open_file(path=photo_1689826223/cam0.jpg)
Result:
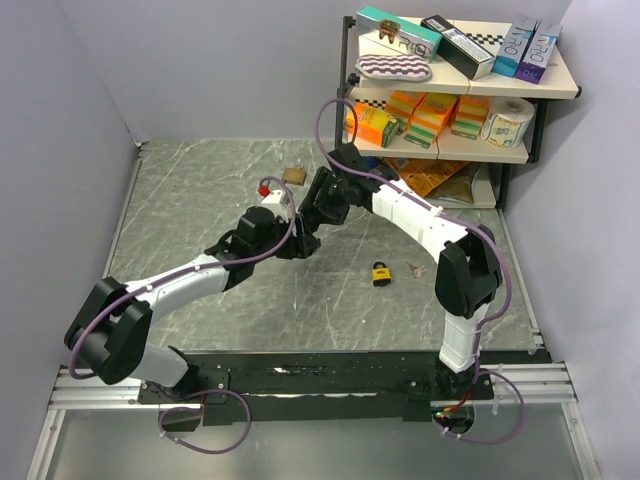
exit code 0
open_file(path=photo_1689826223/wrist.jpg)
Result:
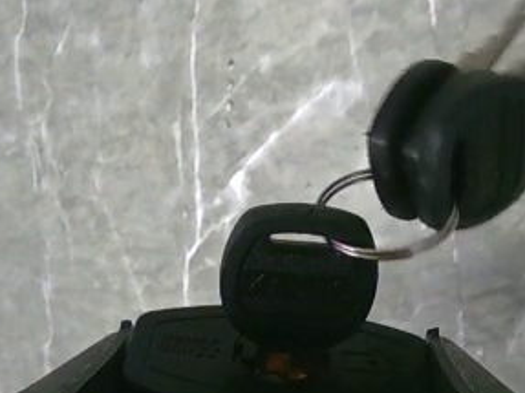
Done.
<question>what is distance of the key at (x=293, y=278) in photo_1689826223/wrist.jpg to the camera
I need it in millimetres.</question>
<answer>128</answer>
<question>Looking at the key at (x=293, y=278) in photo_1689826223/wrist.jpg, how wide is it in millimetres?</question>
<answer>28</answer>
